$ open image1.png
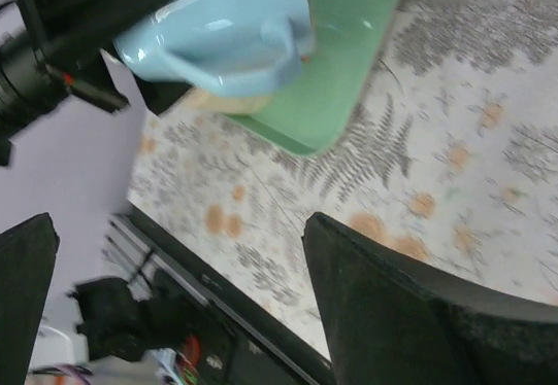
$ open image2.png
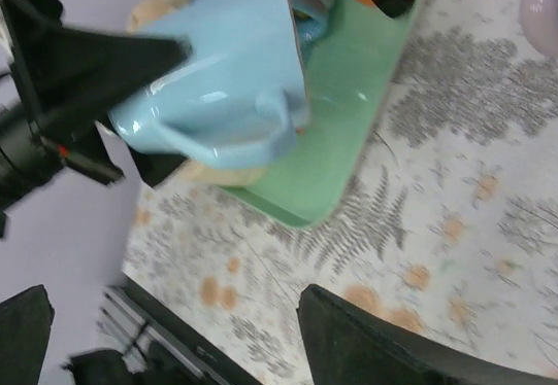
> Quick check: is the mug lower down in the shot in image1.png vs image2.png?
no
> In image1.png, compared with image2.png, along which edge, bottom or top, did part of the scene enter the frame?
bottom
